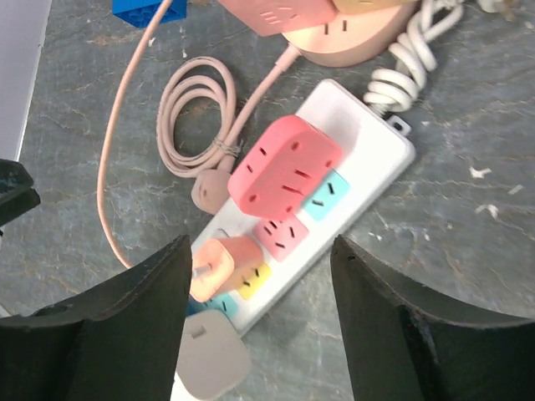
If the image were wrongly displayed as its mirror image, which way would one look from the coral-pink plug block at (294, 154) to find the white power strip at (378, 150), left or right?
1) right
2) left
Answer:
2
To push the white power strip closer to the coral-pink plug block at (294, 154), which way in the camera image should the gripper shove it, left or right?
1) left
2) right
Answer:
1
